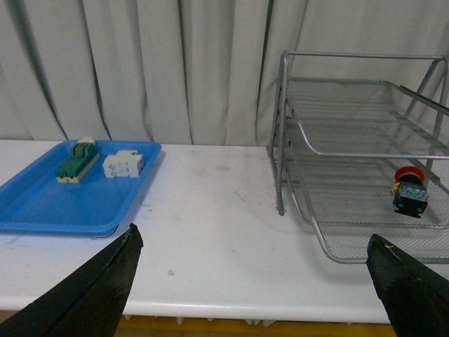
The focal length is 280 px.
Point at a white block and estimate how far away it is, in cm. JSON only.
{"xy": [124, 163], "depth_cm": 60.1}
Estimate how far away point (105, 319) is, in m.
0.078
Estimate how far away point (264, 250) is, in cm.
44.0
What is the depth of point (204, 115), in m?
0.704
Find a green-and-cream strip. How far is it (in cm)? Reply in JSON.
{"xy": [77, 161], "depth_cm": 62.4}
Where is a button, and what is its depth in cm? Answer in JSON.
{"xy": [410, 193], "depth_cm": 37.3}
